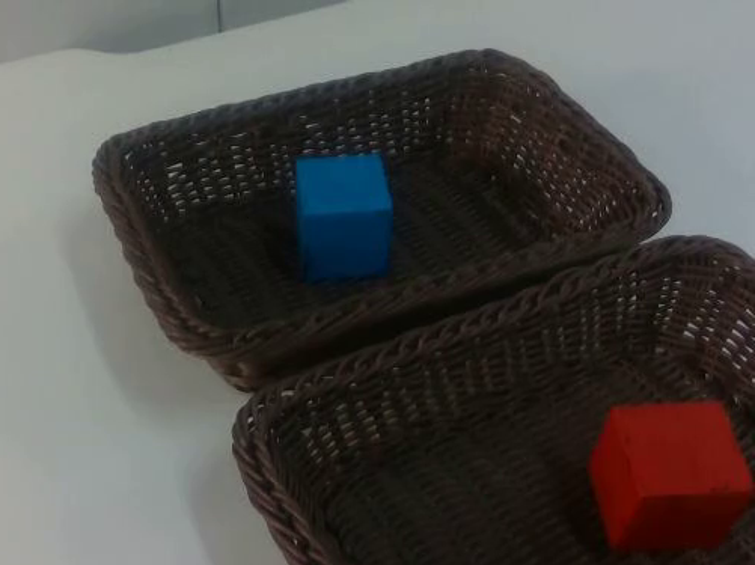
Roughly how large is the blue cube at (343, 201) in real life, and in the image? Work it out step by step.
Actual span: about 6.8 cm
Edges: (342, 157), (346, 278)
Apparent span = sqrt((346 - 342)^2 + (278 - 157)^2) = 121 px
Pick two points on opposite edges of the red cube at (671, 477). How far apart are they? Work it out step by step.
Actual span: about 6.7 cm
Edges: (667, 404), (675, 549)
Apparent span = sqrt((675 - 667)^2 + (549 - 404)^2) = 145 px
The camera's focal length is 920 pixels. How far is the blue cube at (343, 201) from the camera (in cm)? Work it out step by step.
Depth = focal length * actual span / apparent span = 920 * 6.8 / 121 = 51.7 cm
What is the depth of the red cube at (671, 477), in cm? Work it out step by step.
Depth = focal length * actual span / apparent span = 920 * 6.7 / 145 = 42.5 cm
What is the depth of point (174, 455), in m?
0.48
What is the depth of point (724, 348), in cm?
49.3
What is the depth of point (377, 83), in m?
0.58
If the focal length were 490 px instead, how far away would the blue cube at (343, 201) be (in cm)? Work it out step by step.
Depth = focal length * actual span / apparent span = 490 * 6.8 / 121 = 27.5 cm
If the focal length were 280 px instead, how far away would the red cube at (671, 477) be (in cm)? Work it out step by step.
Depth = focal length * actual span / apparent span = 280 * 6.7 / 145 = 12.9 cm
